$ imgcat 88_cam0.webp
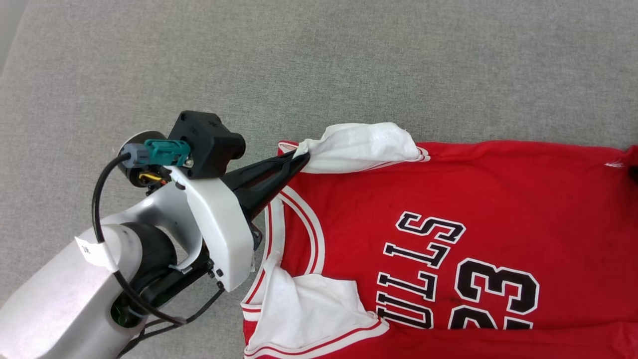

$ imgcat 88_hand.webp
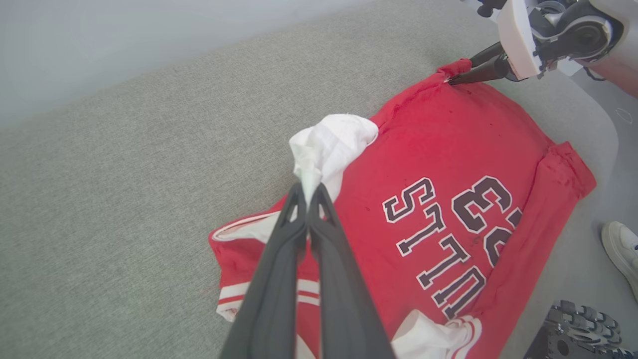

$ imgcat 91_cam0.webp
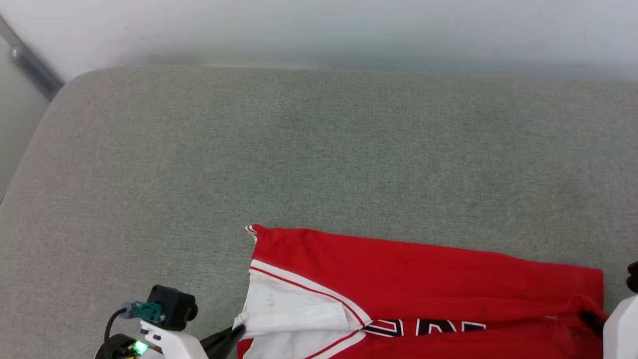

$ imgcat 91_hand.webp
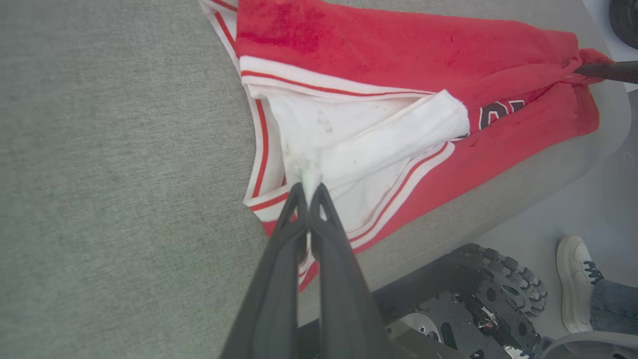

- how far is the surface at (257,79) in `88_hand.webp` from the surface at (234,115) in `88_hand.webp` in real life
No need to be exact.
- 66mm
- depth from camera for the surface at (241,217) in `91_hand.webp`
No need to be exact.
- 155mm
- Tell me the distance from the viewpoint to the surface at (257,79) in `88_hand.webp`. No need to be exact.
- 311mm
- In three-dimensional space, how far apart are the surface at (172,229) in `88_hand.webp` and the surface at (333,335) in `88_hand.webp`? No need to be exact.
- 198mm
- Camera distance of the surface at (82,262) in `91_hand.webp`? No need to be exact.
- 125mm
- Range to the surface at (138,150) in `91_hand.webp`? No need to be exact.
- 139mm
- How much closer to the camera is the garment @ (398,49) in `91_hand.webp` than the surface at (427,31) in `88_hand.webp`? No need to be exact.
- 220mm
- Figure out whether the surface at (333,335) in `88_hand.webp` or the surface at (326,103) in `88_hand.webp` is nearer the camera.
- the surface at (333,335) in `88_hand.webp`
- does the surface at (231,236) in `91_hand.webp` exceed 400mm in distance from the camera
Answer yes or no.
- no
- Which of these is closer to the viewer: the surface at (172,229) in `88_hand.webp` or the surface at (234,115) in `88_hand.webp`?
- the surface at (172,229) in `88_hand.webp`
